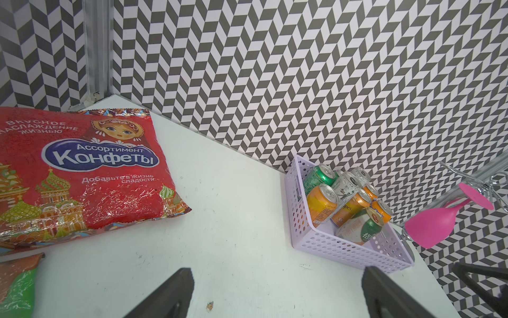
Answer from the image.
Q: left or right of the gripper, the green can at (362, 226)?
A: Right.
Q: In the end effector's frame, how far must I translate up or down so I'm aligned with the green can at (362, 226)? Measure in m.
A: Down 0.217 metres.
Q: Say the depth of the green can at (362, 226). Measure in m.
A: 0.429 metres.
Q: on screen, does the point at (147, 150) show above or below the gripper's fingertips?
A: Above.
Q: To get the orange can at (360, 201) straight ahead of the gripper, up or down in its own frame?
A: Down.
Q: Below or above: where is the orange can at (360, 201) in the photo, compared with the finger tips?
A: Above.
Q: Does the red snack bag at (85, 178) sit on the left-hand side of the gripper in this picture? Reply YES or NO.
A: YES.
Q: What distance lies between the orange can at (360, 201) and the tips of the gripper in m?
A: 0.441 metres.
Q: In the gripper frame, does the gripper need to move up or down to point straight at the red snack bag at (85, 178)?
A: Down.
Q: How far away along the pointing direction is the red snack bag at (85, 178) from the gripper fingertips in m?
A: 0.150 metres.
